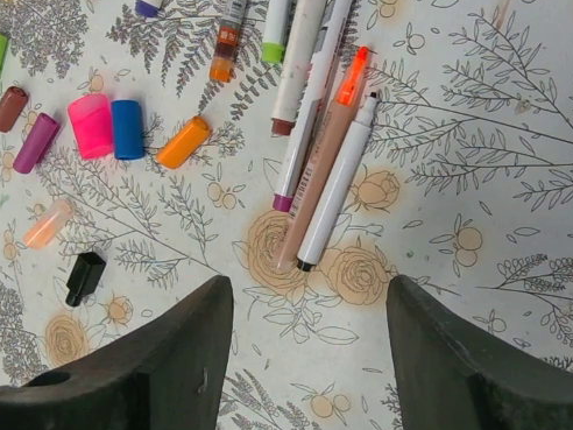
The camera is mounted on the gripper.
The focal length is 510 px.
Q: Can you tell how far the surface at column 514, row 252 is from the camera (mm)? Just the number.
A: 195
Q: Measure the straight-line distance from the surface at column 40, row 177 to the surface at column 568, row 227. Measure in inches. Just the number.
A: 11.9
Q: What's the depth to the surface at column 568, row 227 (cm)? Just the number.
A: 18.6
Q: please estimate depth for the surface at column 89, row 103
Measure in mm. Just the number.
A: 285
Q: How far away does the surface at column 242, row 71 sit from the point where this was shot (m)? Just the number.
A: 0.253
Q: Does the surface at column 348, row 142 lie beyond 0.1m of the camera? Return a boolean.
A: True
